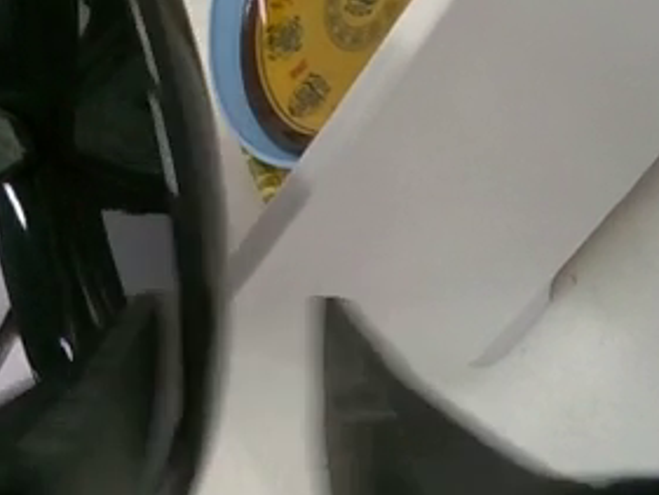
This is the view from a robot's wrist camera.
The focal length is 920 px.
the surface at (458, 71) → the surface at (519, 453) length	18.8 centimeters.
the surface at (435, 273) → the surface at (643, 338) length	9.4 centimeters.
the surface at (202, 207) → the surface at (247, 308) length	10.3 centimeters.
camera-to-surface at (202, 207) distance	16.0 centimeters.
distance from camera to the surface at (458, 71)	24.2 centimeters.
the surface at (247, 308) vs the surface at (238, 22) closest	The surface at (247, 308).
